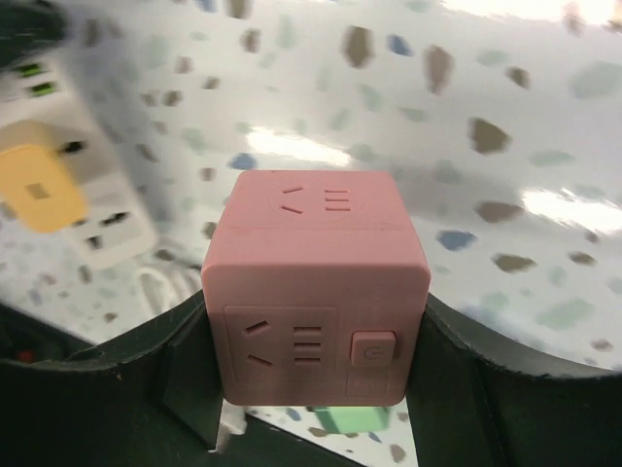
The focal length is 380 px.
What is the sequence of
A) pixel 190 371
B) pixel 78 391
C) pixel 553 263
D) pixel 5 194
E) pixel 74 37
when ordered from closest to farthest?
pixel 78 391, pixel 190 371, pixel 5 194, pixel 553 263, pixel 74 37

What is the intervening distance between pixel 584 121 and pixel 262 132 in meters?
0.163

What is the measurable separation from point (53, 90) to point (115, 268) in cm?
17.8

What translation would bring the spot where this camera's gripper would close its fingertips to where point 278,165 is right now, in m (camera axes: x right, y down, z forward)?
(-0.023, -0.063, 0.083)

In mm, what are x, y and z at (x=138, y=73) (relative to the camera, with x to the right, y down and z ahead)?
(-115, -106, 242)

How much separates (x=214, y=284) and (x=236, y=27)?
16.8 centimetres

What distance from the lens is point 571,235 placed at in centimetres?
18.8

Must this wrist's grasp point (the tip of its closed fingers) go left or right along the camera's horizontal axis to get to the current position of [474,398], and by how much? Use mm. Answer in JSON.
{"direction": "right", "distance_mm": 31}

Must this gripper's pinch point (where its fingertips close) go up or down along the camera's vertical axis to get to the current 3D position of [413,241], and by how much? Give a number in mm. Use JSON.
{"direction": "up", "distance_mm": 17}

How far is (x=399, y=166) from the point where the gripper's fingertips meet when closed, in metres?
0.092

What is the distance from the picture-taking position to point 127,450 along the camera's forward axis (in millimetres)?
68

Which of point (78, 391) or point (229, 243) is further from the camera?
point (229, 243)

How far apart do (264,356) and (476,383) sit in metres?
0.061

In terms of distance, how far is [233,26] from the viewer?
20.8 cm

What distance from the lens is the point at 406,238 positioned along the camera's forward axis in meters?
0.106

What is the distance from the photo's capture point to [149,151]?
26.5 centimetres

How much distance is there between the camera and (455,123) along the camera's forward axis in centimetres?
18.7

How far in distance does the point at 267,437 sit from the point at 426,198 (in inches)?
10.48

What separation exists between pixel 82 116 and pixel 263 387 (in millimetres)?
178

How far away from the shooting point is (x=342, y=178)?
13.7cm

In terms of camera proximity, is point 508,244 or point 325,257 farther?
point 508,244

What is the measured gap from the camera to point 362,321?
0.103 m

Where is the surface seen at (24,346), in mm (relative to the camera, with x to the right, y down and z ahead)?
(-336, 123, 432)

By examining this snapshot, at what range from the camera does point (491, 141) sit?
0.606 feet

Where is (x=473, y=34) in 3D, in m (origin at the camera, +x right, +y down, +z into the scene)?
(0.069, -0.092, 0.169)

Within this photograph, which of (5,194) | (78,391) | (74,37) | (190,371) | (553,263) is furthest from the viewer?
(74,37)
